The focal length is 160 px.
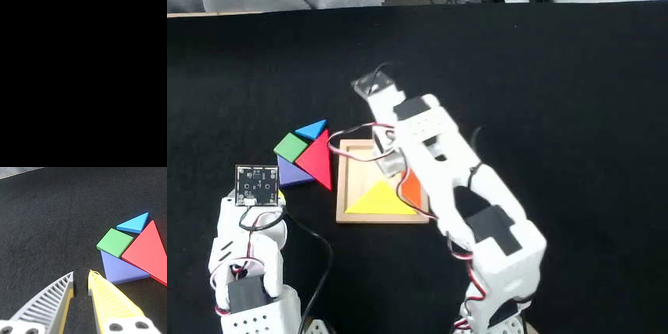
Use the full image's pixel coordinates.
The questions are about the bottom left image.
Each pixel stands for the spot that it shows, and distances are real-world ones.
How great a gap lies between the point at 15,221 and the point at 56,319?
10.24 inches

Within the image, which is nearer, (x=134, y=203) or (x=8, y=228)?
(x=134, y=203)

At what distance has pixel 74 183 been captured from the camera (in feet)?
1.03

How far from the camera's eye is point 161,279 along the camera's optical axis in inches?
6.66

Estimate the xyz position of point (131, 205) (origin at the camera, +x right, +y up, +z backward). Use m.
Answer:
(0.074, 0.069, -0.245)

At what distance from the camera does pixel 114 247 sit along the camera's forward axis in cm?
20.0

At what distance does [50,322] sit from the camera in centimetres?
7.6

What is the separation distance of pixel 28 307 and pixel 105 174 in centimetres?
29.1

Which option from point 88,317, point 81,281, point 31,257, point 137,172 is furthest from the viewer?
point 137,172

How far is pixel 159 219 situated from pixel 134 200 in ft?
0.18

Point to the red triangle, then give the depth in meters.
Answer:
(149, 254), 0.186 meters

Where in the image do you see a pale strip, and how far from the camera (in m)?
(1, 178), 0.410 m

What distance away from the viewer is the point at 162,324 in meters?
0.15

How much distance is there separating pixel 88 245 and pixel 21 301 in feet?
0.38

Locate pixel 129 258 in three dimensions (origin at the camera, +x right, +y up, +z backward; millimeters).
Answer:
(55, -10, -188)

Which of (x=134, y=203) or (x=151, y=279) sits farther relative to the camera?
(x=134, y=203)

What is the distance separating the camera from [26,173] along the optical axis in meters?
0.38

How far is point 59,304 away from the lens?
0.294ft

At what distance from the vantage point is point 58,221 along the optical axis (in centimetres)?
27.0
